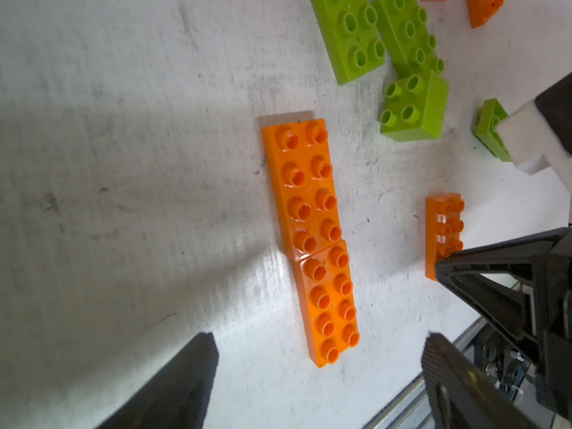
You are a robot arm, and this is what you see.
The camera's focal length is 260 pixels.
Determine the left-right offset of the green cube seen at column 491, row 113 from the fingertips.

right: 14.9 centimeters

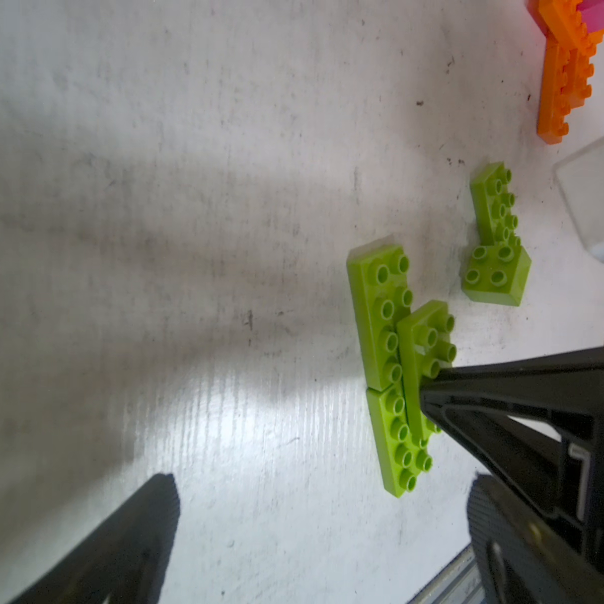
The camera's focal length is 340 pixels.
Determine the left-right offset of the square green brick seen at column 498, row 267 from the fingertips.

right: 11.1 centimeters

